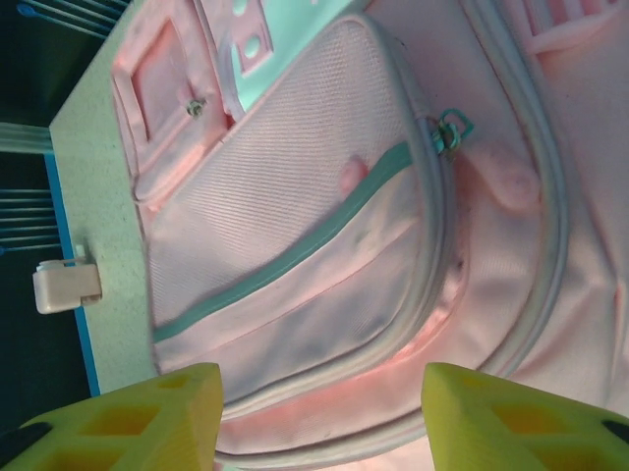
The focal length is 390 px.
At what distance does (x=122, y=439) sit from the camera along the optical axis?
2.35 inches

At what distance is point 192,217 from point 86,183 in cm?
47.8

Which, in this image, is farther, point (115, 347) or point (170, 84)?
point (115, 347)

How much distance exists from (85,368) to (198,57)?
2.260 ft

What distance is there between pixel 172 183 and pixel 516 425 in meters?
0.260

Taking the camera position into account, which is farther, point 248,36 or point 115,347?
point 115,347

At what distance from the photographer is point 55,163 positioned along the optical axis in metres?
0.741

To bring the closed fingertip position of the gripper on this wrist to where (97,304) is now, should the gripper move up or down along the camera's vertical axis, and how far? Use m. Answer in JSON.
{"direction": "down", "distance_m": 0.073}

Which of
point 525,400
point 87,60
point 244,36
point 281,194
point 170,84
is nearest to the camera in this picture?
point 525,400

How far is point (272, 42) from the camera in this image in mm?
224

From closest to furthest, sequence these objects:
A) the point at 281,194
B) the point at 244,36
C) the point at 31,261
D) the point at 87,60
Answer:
the point at 281,194 < the point at 244,36 < the point at 87,60 < the point at 31,261

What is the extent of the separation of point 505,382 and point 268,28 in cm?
22.3

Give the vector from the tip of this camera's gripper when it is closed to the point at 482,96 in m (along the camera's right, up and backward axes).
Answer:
(0.085, 0.109, -0.106)

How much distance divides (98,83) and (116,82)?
0.260 meters

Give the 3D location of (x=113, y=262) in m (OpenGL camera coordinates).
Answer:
(-0.305, -0.035, -0.576)

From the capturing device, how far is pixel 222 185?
226mm

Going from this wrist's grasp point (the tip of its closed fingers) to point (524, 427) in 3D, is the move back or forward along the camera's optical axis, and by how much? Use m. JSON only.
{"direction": "back", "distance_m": 0.022}

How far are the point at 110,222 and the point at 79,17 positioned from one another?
0.918ft

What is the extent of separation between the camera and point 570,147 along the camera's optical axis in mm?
203

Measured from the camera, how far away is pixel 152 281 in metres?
0.268

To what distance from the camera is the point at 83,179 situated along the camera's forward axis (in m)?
0.626

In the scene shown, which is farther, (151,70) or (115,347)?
(115,347)

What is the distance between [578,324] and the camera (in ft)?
0.679

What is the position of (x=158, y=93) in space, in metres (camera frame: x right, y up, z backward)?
(-0.127, 0.118, -0.309)

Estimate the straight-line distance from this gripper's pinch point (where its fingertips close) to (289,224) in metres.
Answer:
0.118

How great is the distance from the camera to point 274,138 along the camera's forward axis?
20.8 centimetres

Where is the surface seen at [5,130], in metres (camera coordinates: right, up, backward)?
(-0.569, 0.201, -0.697)
